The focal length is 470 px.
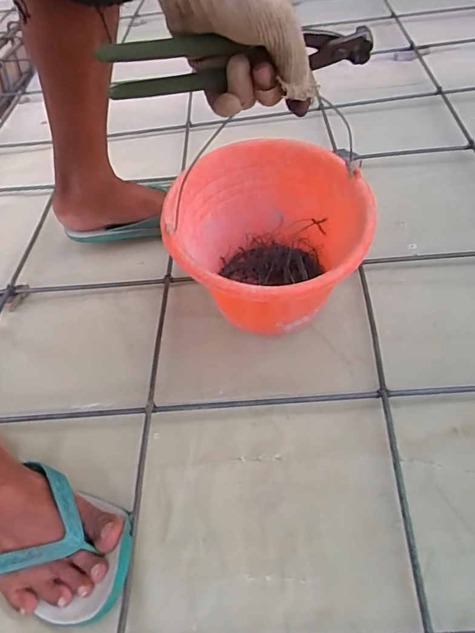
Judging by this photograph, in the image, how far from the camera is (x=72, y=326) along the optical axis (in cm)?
67.6

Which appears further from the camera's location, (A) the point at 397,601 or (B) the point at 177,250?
(B) the point at 177,250

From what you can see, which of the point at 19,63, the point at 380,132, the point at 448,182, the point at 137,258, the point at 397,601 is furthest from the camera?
the point at 19,63

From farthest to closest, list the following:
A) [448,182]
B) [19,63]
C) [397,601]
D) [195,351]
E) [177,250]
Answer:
[19,63] > [448,182] > [195,351] > [177,250] > [397,601]

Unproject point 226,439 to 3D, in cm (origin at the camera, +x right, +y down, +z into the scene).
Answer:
(-1.3, 14.0, 52.6)

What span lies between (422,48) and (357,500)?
0.983 m

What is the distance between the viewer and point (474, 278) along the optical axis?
667 millimetres

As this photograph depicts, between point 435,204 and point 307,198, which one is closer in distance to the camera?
point 307,198

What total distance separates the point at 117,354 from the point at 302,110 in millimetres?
395

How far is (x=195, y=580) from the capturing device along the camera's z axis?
439 mm

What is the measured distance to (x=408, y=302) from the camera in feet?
2.110

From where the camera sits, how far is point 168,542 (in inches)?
18.21

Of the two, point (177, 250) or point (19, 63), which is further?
point (19, 63)

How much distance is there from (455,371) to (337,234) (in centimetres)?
22.0

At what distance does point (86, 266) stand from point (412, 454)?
0.547m

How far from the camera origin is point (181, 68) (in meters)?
1.016

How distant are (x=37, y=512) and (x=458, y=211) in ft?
2.441

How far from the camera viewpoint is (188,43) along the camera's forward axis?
1.261 ft

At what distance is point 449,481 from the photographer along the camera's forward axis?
47.2cm

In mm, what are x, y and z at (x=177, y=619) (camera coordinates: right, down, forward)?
(-54, 272, 417)

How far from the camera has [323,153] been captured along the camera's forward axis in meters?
0.554

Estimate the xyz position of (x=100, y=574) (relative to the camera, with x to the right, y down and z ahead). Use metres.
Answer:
(-0.124, 0.235, 0.423)

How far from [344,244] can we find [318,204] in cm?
7.0
